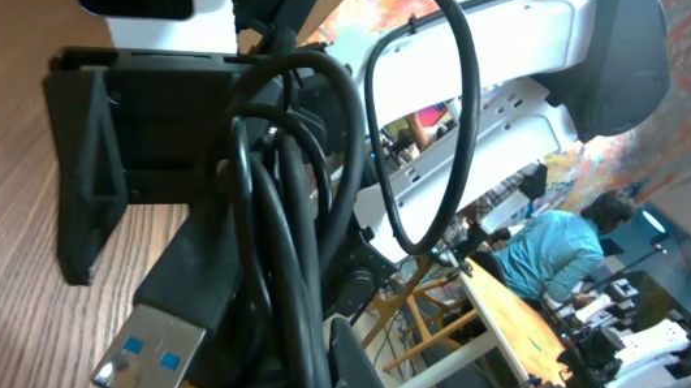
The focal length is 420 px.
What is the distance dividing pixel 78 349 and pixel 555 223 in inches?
89.47

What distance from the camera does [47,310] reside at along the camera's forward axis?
28.0cm

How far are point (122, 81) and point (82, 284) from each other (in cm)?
8.2

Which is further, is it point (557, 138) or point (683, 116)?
point (683, 116)

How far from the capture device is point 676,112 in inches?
136.75

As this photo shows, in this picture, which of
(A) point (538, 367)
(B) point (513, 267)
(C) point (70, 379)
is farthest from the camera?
(B) point (513, 267)

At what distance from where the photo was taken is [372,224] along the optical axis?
38.0 cm

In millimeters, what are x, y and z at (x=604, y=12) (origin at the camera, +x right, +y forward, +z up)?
(169, 283, 119)

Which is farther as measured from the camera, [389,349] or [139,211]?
[389,349]

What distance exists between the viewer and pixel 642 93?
323 millimetres

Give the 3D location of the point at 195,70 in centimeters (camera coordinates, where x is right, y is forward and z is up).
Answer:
(-6.0, 16.4, 4.9)

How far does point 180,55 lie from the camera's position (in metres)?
0.174

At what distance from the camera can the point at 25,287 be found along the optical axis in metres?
0.277

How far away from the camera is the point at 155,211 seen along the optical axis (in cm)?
43.8

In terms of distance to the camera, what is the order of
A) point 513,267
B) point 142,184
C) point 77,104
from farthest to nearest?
point 513,267 → point 142,184 → point 77,104

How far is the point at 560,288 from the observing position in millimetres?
2090

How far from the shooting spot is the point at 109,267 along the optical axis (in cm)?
34.6

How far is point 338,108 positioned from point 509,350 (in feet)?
4.350

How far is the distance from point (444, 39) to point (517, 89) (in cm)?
10.4

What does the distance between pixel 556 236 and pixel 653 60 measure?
2036 millimetres

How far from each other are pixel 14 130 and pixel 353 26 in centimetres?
232.0

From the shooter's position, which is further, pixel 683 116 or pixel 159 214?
pixel 683 116

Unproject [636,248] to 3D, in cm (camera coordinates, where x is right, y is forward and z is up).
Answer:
(270.2, 406.7, -50.1)
